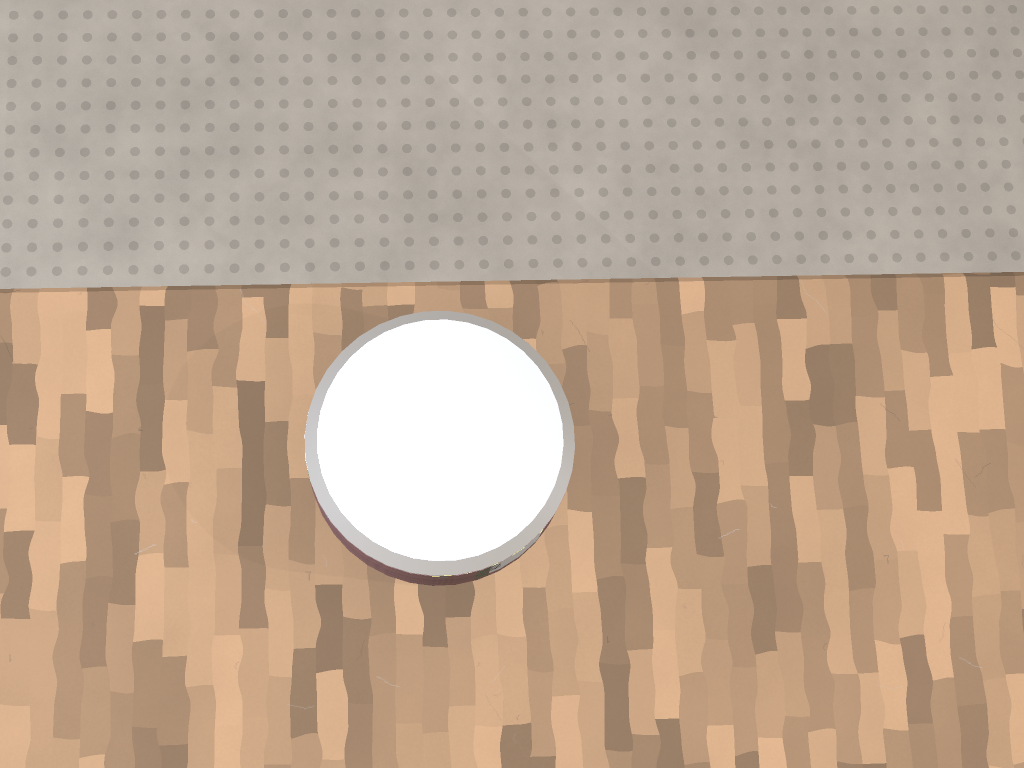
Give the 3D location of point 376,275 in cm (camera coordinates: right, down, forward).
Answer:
(-11.3, -9.0, 144.5)

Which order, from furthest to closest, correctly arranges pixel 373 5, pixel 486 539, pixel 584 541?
pixel 373 5 → pixel 584 541 → pixel 486 539

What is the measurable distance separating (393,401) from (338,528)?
4.3cm

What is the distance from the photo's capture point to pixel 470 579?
557mm

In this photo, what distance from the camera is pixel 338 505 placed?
0.536m

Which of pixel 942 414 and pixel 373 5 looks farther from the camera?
pixel 373 5

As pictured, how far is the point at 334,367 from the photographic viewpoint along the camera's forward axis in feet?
1.798

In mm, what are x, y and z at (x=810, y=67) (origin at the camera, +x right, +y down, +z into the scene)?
(260, -275, 1512)

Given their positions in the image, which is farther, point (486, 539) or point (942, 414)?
point (942, 414)

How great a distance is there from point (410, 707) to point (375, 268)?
914 millimetres

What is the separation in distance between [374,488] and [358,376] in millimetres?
36

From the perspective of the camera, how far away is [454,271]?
4.757 ft

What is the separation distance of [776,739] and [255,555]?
0.588 ft

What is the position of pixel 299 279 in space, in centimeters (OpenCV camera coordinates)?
(-17.6, -8.7, 144.0)

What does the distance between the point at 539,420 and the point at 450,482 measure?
0.112ft

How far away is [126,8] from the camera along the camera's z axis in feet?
4.872

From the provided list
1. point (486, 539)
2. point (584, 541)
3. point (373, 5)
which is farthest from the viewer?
point (373, 5)

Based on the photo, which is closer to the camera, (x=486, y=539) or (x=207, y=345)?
(x=486, y=539)

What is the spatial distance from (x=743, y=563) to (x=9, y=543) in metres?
0.239

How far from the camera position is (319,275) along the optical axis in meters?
1.442

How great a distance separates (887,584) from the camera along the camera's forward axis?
1.892 ft

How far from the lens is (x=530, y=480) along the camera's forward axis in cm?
54.1

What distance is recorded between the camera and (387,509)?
21.12 inches
